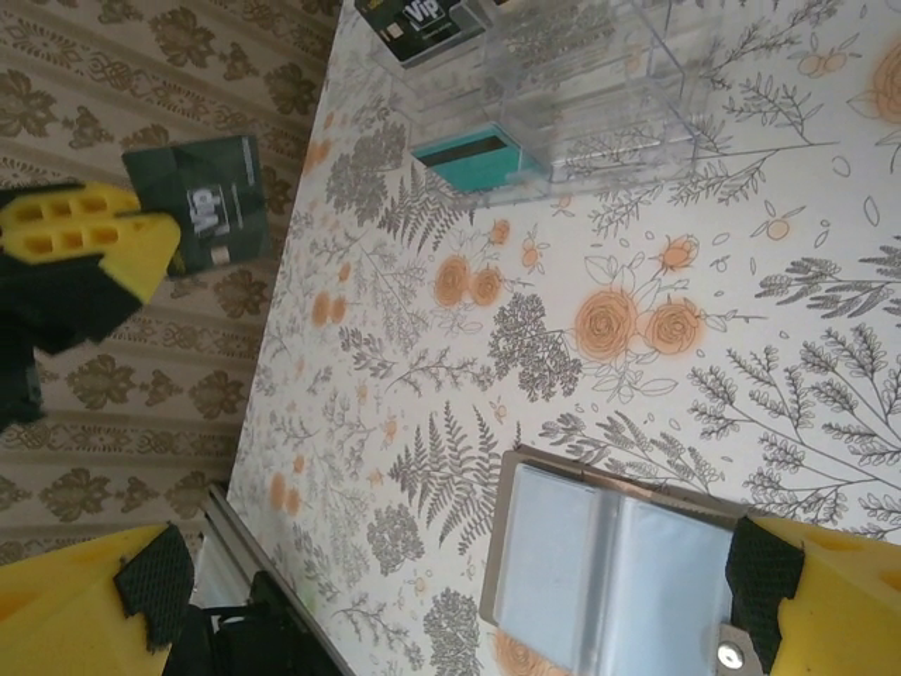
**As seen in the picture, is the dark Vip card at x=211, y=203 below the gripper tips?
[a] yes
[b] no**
b

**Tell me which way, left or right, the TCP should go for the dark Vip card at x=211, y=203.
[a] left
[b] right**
a

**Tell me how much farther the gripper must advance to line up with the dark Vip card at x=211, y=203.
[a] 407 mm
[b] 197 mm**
b

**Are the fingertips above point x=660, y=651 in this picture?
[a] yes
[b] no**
a

